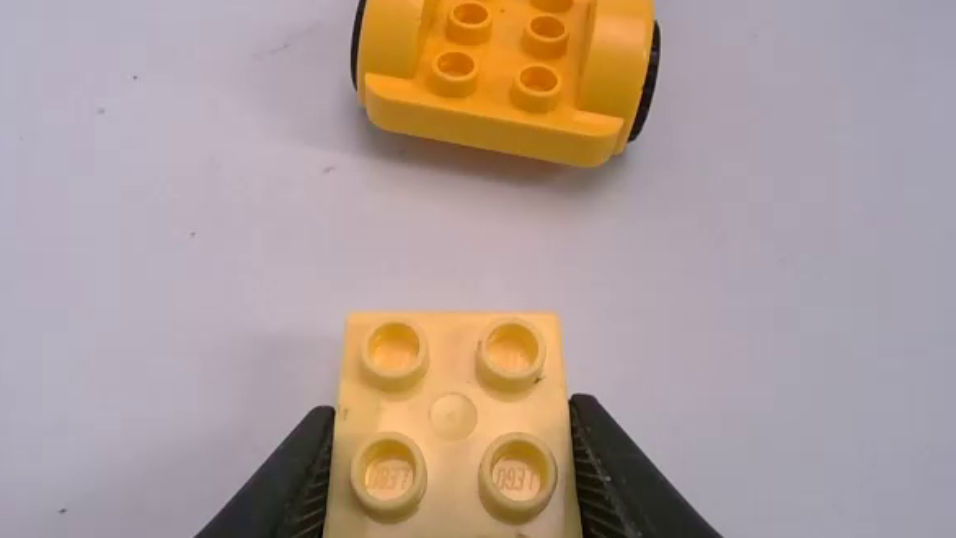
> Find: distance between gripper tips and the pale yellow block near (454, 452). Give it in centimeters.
1.1
